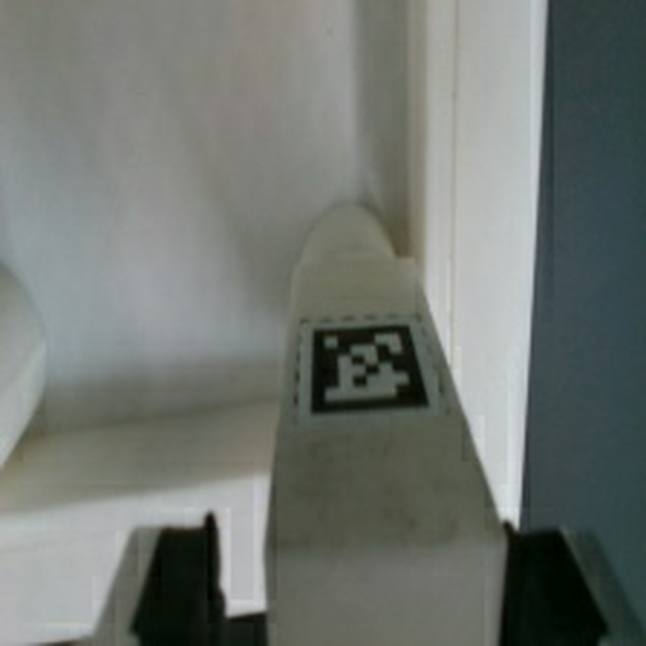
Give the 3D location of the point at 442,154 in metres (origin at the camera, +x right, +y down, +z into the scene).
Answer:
(0.028, -0.022, 0.110)

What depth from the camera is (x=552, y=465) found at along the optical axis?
0.16 m

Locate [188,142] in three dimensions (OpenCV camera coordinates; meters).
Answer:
(-0.041, -0.029, 0.134)

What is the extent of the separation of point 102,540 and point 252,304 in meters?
0.06

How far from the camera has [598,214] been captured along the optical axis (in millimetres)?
145

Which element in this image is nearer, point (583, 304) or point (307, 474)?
point (307, 474)

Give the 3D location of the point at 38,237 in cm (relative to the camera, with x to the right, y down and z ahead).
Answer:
(-8.8, -1.4, 13.9)

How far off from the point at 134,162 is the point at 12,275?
1.74 inches

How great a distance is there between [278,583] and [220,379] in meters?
0.09

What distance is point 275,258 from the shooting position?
142 millimetres

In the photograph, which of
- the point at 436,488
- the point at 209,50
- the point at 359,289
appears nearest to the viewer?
the point at 436,488

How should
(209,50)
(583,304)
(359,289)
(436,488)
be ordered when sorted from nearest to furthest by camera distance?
(436,488) < (359,289) < (209,50) < (583,304)

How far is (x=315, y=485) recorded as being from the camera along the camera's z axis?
6.7 cm

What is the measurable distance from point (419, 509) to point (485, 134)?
6.6 cm

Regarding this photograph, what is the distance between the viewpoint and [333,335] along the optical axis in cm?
9.4

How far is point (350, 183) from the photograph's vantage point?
0.451ft

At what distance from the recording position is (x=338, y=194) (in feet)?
0.45

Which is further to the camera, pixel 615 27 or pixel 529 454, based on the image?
pixel 529 454

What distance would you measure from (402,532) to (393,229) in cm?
8.6

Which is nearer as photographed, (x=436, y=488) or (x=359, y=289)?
(x=436, y=488)

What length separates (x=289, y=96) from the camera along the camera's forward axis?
0.433 ft

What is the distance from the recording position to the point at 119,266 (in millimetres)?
142

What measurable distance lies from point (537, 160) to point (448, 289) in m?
0.03
